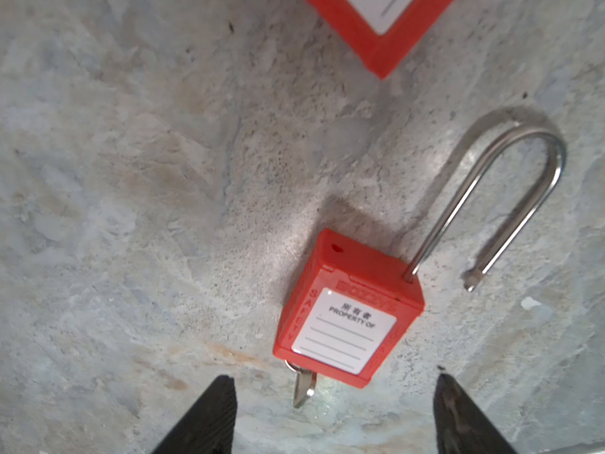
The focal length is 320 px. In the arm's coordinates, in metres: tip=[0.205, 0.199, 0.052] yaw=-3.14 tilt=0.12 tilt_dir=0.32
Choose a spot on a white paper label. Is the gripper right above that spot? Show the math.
White paper label: pixel (344, 332)
Spot straight below the gripper: (330, 333)
Error right in the image ≈ 0.004 m
Error up in the image ≈ 0.001 m
Image right, in the arm's axes = (cos(yaw), sin(yaw)) = (cos(-3.14), sin(-3.14)) = (-1.000, -0.002)
Image up, in the arm's axes = (-sin(yaw), cos(yaw)) = (0.002, -1.000)
Move = error right × image right + error up × image up = 0.004 × (-1.000, -0.002) + 0.001 × (0.002, -1.000) = (-0.004, -0.001) m
New position = tip + move = (0.205, 0.199) + (-0.004, -0.001) = (0.201, 0.198) m
Length of the move = √((-0.004)² + (-0.001)²) = 0.004 m
Lined up (within 0.02 m)? 0.004 < 0.02, so yes
